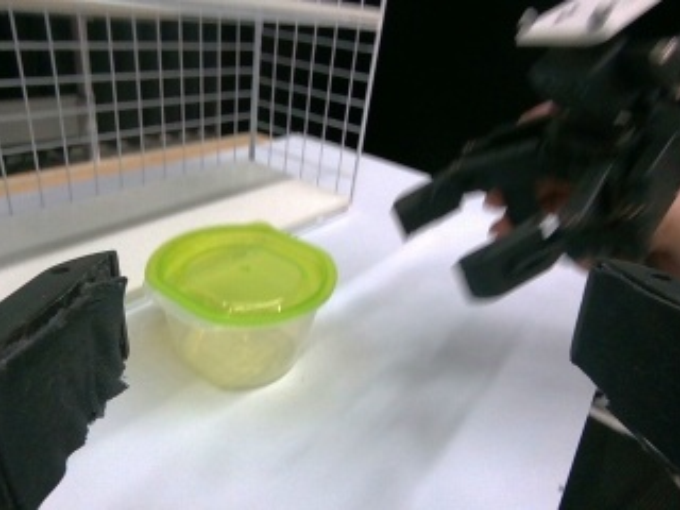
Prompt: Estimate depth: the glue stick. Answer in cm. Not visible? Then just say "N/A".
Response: N/A

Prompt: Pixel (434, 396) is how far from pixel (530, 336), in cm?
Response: 11.4 cm

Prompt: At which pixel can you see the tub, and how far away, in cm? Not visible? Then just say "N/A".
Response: (241, 302), 24.2 cm

